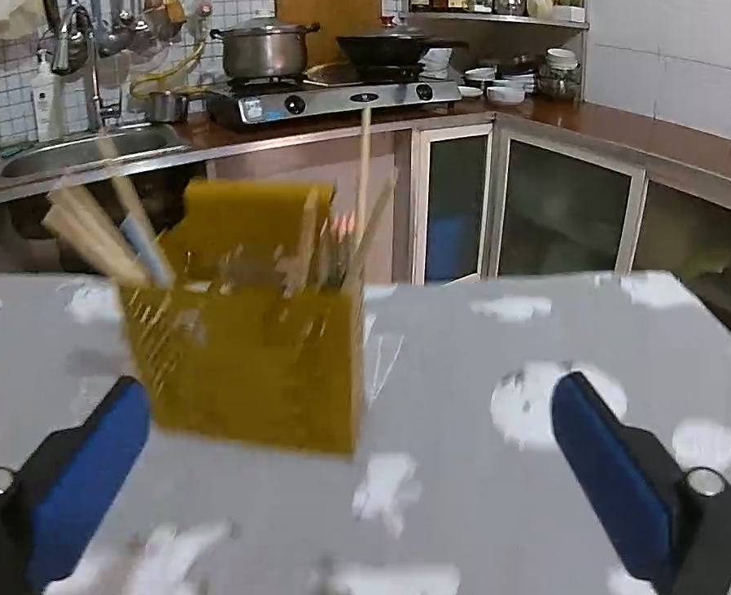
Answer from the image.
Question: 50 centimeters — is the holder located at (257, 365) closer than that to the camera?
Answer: yep

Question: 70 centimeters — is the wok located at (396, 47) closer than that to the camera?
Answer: nope

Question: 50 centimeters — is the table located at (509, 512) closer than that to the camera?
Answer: yep

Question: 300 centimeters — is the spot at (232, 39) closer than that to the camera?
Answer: yep

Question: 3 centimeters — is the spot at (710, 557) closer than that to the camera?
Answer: nope

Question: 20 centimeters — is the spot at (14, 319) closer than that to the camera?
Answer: nope

